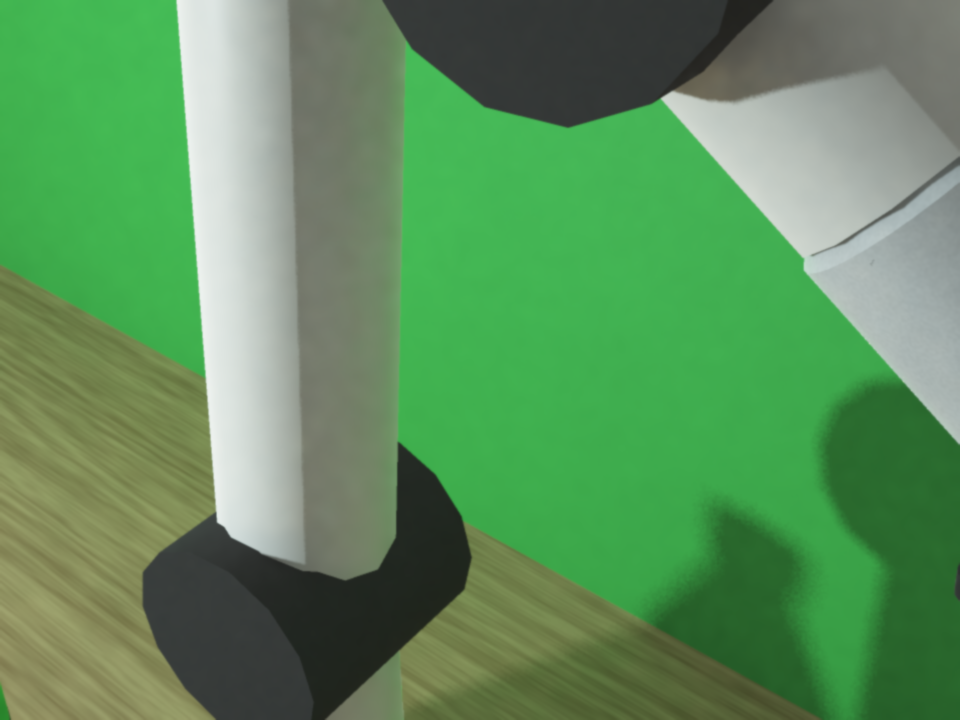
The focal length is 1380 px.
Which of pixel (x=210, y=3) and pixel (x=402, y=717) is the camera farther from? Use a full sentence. Of the two, pixel (x=210, y=3) and pixel (x=402, y=717), the farther is pixel (x=402, y=717).
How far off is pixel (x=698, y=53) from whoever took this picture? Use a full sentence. The camera's distance to pixel (x=698, y=53) comes out to 203 mm.
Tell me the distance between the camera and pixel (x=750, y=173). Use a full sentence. From the viewpoint of this photo, pixel (x=750, y=173) is 233 mm away.
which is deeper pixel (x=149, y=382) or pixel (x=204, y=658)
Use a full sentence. Given pixel (x=149, y=382) and pixel (x=204, y=658), the farther one from the lens is pixel (x=149, y=382).
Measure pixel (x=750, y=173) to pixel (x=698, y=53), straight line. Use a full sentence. The straight-line distance between pixel (x=750, y=173) and pixel (x=698, y=53) is 35 mm.
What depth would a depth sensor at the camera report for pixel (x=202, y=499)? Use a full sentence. Pixel (x=202, y=499) has a depth from the camera of 823 mm.
